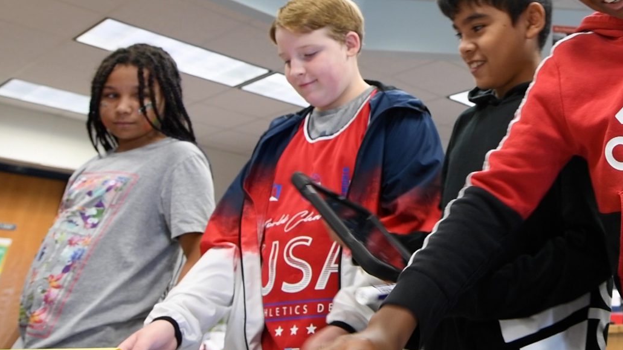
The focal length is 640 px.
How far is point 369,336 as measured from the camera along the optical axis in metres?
0.59

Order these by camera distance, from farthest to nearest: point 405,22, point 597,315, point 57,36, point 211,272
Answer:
point 57,36, point 405,22, point 211,272, point 597,315

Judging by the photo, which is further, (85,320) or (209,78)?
(209,78)

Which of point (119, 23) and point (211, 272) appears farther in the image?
point (119, 23)

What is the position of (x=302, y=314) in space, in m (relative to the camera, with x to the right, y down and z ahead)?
(-0.01, 0.22, 1.03)

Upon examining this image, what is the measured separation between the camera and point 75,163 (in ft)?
21.1

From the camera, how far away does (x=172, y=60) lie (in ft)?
5.11

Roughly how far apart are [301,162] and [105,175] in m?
0.47

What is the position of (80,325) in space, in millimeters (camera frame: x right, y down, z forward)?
(-415, 273, 1252)

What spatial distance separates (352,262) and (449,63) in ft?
11.8

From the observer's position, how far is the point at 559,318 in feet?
2.55

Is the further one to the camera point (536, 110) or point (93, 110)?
point (93, 110)

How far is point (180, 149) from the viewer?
4.66 ft

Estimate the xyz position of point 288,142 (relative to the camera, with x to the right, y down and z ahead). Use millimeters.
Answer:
(-43, -67, 1308)

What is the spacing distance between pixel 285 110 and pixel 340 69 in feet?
14.6

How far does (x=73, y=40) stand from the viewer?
15.2 feet

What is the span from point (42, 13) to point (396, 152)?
12.5ft

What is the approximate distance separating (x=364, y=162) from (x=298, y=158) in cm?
18

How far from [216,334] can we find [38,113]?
3715mm

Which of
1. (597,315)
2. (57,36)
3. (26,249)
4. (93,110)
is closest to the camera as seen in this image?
(597,315)

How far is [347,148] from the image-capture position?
1128 mm

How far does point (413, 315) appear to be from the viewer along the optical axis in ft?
2.04

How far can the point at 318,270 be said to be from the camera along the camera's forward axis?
41.0 inches
